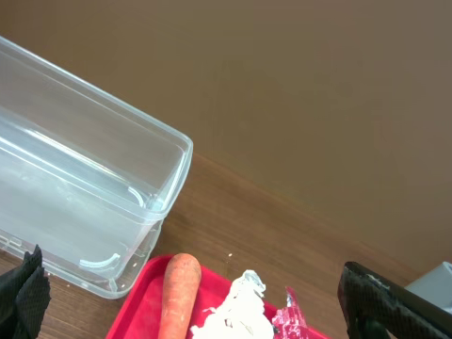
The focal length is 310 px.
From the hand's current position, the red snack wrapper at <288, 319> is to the right.
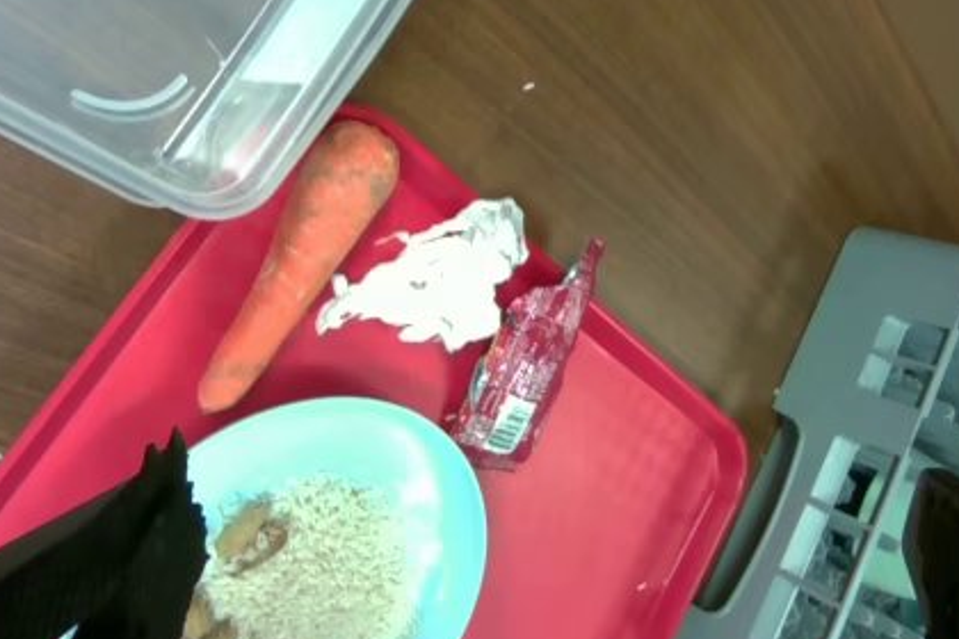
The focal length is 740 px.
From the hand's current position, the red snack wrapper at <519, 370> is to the left.
